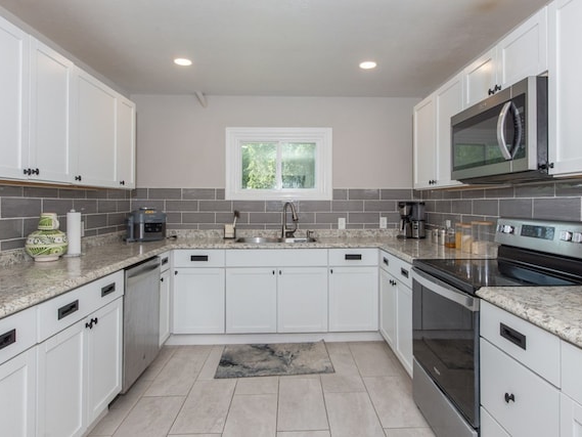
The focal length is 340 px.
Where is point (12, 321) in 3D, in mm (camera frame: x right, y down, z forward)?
(-991, 368, 1247)

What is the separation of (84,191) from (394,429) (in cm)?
277

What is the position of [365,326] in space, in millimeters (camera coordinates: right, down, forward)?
(672, 974, 3052)

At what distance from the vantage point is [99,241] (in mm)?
2933

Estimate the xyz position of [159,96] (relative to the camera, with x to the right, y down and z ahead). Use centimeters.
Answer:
(-136, -126, 358)

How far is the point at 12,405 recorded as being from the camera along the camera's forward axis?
125 centimetres

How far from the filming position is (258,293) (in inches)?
119

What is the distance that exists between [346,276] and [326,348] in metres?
0.64

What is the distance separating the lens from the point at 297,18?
2.08 m

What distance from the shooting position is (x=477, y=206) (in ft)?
8.36

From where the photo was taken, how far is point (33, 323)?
1.35m

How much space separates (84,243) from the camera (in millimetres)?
2718

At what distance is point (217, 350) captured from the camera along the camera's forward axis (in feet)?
9.75

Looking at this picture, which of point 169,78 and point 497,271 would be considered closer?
point 497,271

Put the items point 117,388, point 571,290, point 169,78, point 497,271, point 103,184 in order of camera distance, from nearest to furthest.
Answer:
point 571,290, point 497,271, point 117,388, point 103,184, point 169,78

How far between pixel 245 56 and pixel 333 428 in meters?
2.58

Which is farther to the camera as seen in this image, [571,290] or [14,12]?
[14,12]

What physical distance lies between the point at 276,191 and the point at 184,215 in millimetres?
986

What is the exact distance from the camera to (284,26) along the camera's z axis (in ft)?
7.09

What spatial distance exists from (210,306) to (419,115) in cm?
247

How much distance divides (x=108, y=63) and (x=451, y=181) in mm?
2816

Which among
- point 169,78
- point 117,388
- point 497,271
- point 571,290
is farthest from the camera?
point 169,78

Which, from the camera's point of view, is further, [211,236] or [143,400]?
[211,236]
